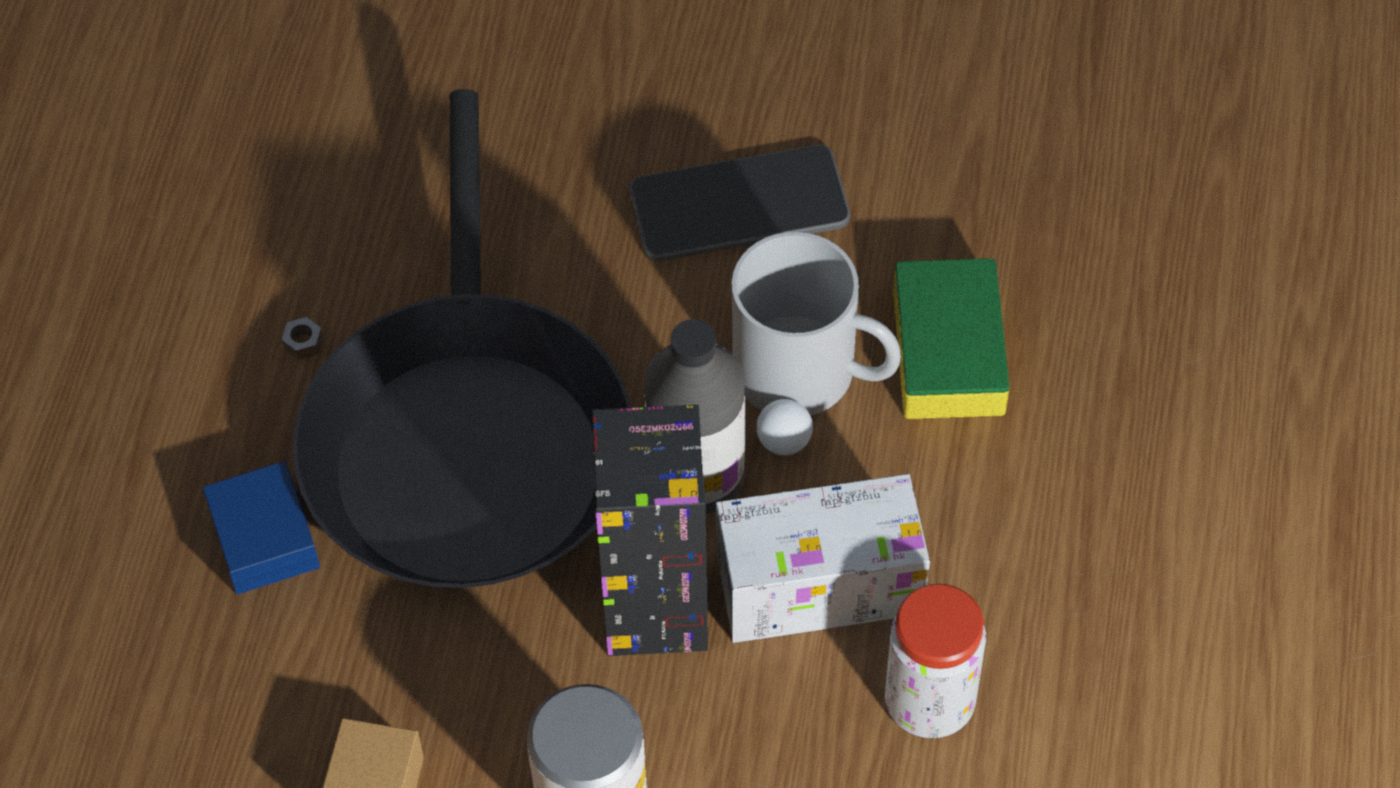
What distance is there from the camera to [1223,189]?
2.21 meters

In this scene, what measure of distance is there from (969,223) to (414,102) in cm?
44.0

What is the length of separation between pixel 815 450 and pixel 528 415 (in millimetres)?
208

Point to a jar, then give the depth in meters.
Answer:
[935, 660], 1.878 meters

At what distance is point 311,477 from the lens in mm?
2051

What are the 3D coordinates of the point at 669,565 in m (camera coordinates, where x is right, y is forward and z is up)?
(-0.020, 1.904, -0.112)

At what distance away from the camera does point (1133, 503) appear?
2.07 m

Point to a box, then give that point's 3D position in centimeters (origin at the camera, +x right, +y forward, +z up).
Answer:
(651,528), at (-3.1, 186.1, -8.6)

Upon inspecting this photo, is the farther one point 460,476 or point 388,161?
point 388,161

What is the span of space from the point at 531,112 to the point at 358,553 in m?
0.42

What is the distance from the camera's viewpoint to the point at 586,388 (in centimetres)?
210.5

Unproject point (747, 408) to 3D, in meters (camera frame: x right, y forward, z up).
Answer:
(0.034, 2.115, -0.010)

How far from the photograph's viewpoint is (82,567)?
2053 mm

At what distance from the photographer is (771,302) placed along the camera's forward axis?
213.1 cm

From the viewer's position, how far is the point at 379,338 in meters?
2.11

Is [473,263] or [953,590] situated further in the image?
[473,263]

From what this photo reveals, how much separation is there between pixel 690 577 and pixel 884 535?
14.2 cm

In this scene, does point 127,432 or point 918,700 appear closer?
point 918,700

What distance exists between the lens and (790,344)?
202.7cm
